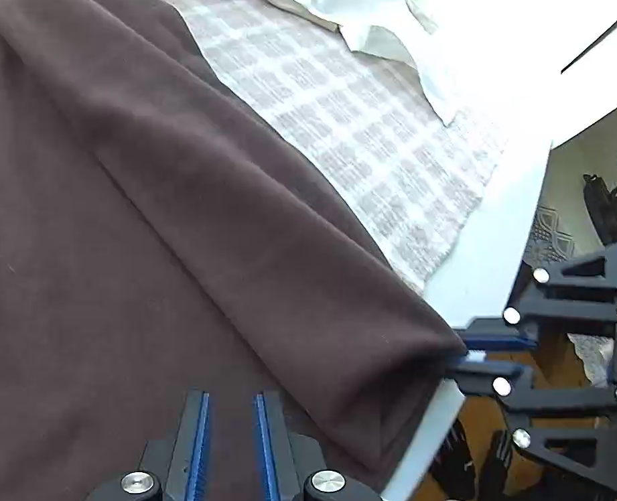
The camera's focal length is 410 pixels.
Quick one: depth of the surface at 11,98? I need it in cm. It's roughly 17.9 cm from the lens.
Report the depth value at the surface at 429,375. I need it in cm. The depth is 20.7 cm.
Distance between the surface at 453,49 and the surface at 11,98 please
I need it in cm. I get 54.3 cm.
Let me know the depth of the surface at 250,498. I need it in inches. I'd say 6.3 in.
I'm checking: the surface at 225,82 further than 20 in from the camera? No.
